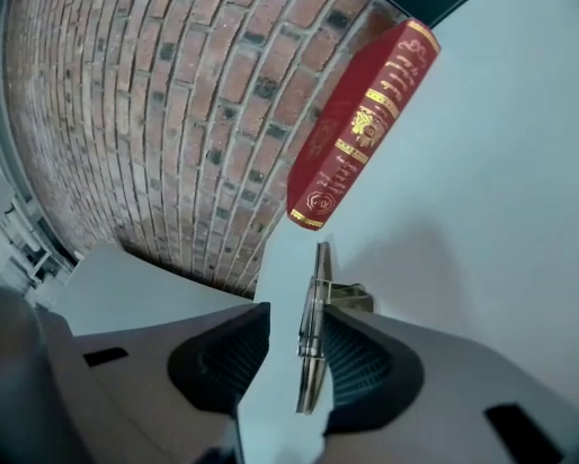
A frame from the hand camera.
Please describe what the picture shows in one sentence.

The picture shows a pale surface beside a brick wall, with a red book bearing gold decoration and a shiny, metallic-looking object near the black-tipped fingers of a gripper.

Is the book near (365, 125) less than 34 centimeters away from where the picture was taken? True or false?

true

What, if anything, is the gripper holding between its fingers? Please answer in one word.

Nothing

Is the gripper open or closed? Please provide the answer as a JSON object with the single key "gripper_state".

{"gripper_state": "open"}

